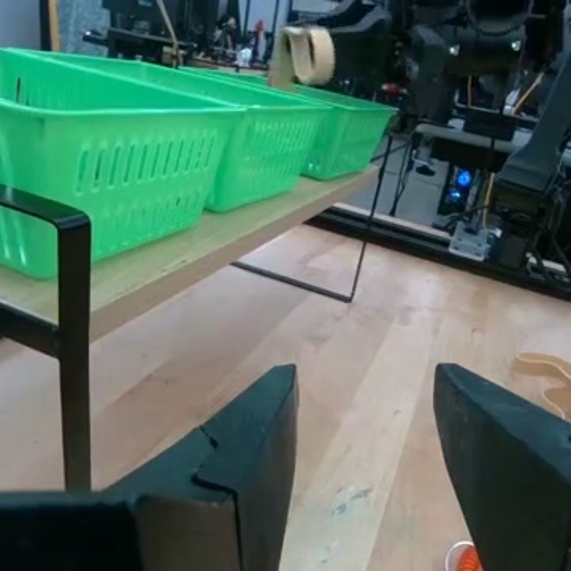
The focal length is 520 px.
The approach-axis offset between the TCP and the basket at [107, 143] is 6.8 cm.
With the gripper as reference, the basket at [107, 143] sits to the left.
